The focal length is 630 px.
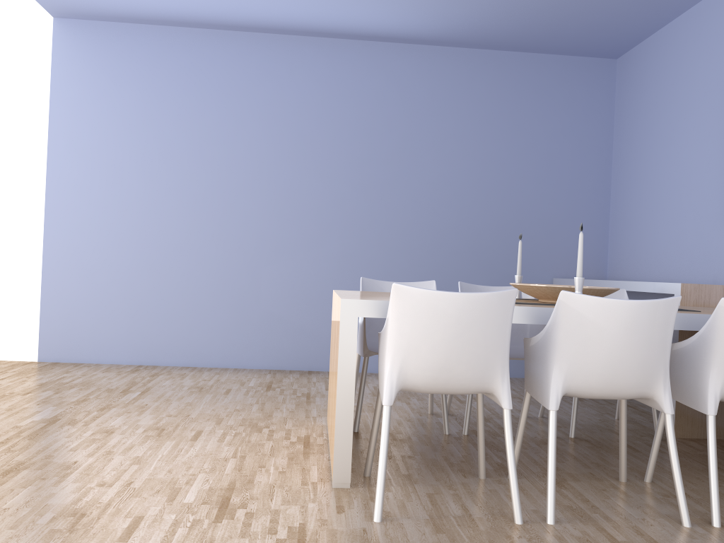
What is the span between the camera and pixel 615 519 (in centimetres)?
219

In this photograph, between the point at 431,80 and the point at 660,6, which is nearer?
the point at 660,6

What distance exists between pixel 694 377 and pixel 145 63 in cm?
444

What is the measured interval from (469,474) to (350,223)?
2817 mm

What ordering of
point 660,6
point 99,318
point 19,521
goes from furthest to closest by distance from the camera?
point 99,318, point 660,6, point 19,521

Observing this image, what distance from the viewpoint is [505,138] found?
518 centimetres

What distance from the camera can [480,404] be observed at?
99.2 inches

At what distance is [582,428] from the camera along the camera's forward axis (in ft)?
11.6

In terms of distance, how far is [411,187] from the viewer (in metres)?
5.13

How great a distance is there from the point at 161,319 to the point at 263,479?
284cm

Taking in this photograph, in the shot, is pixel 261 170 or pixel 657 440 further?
pixel 261 170

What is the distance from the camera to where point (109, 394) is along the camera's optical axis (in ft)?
12.6

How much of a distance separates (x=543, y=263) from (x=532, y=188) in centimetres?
63

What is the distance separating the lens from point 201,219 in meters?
5.00

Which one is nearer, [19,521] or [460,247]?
[19,521]

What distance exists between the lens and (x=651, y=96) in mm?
4675

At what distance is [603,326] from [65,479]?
2.03 meters

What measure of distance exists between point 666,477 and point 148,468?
2.17m

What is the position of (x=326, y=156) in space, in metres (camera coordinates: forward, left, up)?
(5.07, 0.29, 0.93)

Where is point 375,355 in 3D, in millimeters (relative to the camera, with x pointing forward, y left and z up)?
(5109, -107, -688)

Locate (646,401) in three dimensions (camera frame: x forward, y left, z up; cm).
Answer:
(235, -107, -49)

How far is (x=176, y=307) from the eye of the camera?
4985 millimetres

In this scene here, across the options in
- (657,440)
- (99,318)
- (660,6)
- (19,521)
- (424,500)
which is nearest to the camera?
(19,521)
